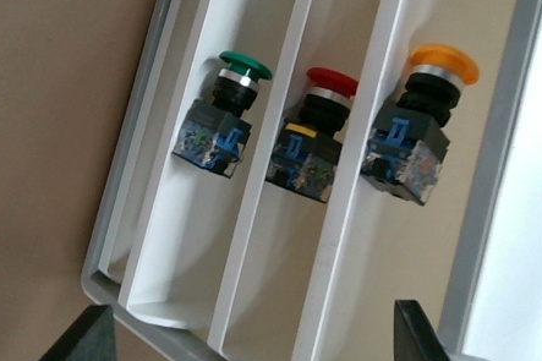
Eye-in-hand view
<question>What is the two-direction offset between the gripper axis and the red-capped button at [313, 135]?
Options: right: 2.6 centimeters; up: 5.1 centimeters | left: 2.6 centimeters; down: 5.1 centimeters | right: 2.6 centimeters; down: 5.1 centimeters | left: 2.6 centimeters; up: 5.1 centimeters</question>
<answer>right: 2.6 centimeters; up: 5.1 centimeters</answer>
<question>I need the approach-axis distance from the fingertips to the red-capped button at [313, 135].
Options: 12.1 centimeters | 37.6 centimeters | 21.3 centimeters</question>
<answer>12.1 centimeters</answer>
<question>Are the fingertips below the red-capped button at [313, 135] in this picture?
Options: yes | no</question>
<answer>yes</answer>
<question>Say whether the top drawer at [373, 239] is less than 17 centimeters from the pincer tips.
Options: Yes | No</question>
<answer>Yes</answer>
